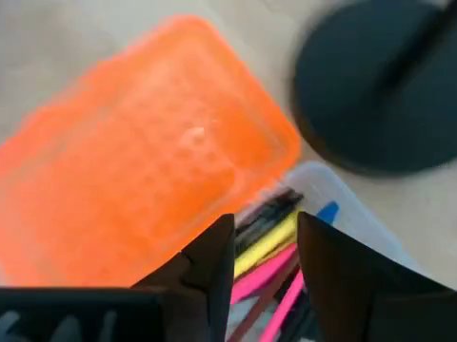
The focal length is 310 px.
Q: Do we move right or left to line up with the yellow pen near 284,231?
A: Horizontally, the yellow pen near 284,231 is offset from the gripper to the right.
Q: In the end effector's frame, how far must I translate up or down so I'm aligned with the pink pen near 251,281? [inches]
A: The gripper's vertical error to the pink pen near 251,281, expressed in its own frame, is 3.0 in down.
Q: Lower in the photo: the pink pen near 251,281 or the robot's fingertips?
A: In the photo, the pink pen near 251,281 appears lower than the robot's fingertips.
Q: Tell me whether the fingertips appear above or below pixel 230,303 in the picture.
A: In the picture, the fingertips are above pixel 230,303.
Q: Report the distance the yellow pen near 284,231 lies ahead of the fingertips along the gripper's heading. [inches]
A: In the pointing direction, the distance still to close between the jaws and the yellow pen near 284,231 is 3.1 in.
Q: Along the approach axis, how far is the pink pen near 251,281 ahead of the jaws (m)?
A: The gripper's remaining advance to be level with the pink pen near 251,281 is 0.061 m.
